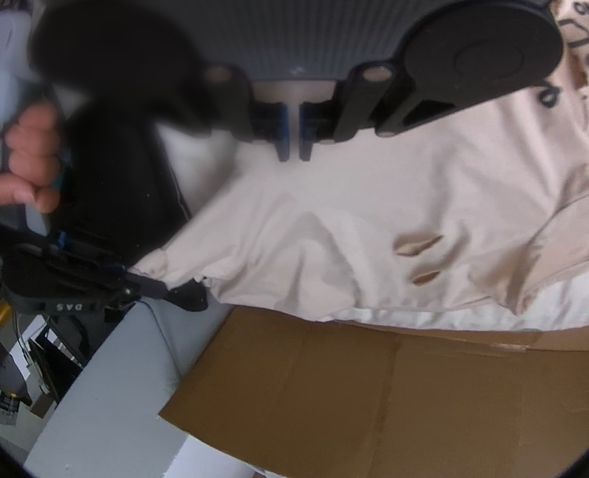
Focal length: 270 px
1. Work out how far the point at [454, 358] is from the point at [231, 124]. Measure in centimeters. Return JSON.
{"value_cm": 36.8}
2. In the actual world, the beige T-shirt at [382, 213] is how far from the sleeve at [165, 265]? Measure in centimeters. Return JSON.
{"value_cm": 17.9}
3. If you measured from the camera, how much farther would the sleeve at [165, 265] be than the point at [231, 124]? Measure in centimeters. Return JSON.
{"value_cm": 11.2}
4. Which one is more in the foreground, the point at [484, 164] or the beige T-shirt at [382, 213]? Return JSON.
{"value": "point at [484, 164]"}
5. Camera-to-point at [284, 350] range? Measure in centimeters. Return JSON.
{"value_cm": 31.0}
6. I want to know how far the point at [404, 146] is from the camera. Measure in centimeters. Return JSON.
{"value_cm": 16.5}
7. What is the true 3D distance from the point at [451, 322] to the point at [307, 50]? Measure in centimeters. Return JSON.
{"value_cm": 30.8}
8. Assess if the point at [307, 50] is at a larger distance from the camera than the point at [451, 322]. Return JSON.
{"value": false}
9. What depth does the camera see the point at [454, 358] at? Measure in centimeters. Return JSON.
{"value_cm": 27.8}
